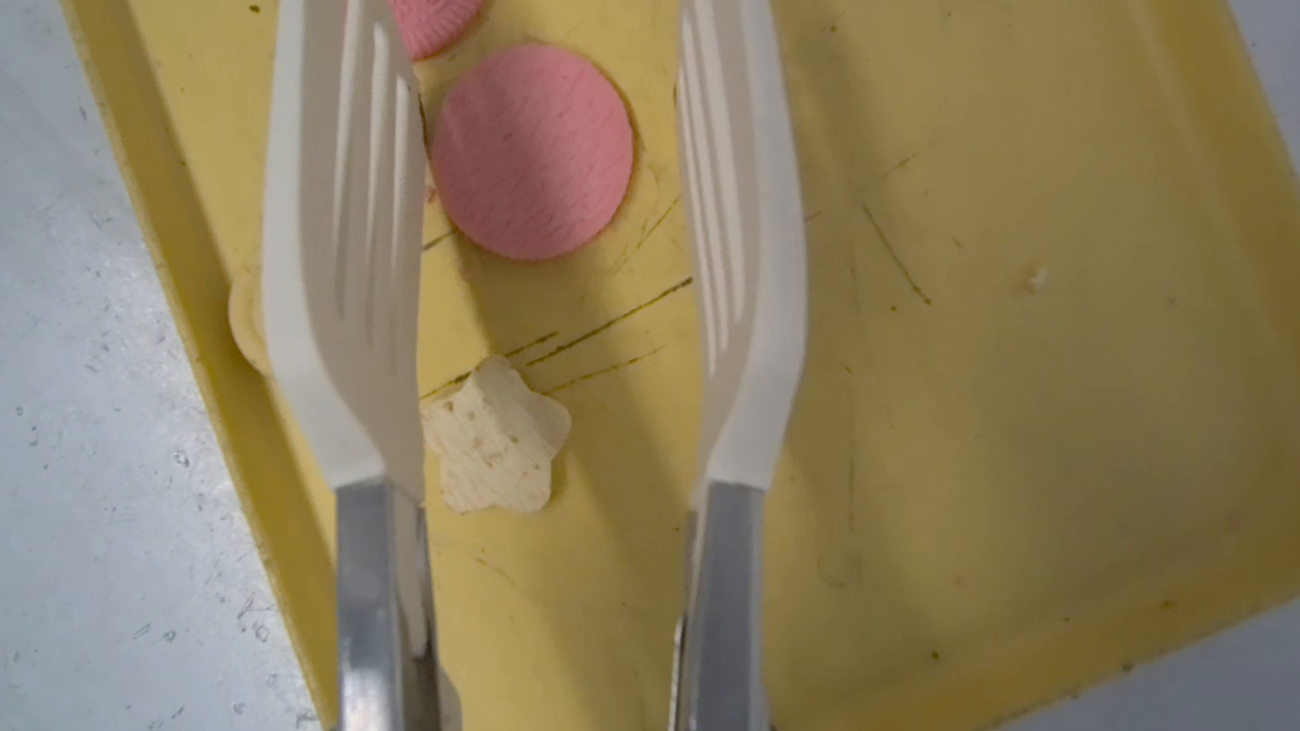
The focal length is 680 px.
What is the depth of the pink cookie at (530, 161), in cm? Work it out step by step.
Real span ≈ 4.3 cm
Endpoints: (511, 257), (553, 47)
Span in pixels = √((553 − 511)² + (257 − 47)²) = 214 px
Depth = focal length × real span ÷ span in pixels = 680 × 4.3 ÷ 214 = 13.7 cm
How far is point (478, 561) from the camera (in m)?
0.149
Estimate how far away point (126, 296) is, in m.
0.153
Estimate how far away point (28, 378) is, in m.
0.153
